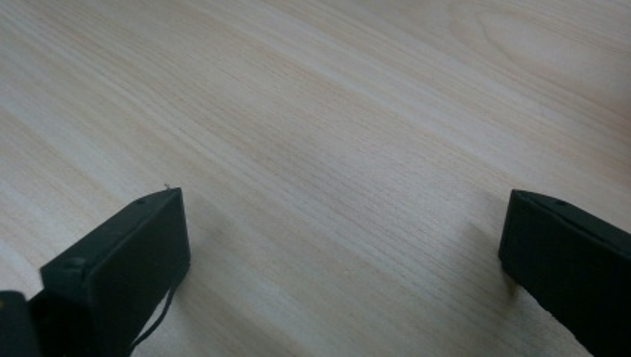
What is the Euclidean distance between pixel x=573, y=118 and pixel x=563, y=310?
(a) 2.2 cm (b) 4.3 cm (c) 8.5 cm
c
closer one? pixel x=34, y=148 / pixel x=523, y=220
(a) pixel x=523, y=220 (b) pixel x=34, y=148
a
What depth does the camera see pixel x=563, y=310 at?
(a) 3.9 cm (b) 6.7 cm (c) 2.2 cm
b
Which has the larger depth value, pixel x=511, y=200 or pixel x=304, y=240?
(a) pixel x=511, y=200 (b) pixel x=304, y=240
b
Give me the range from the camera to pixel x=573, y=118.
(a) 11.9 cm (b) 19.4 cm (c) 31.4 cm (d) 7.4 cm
a
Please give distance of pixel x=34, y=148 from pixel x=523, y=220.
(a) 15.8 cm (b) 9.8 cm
a
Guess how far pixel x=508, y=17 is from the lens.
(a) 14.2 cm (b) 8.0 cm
a
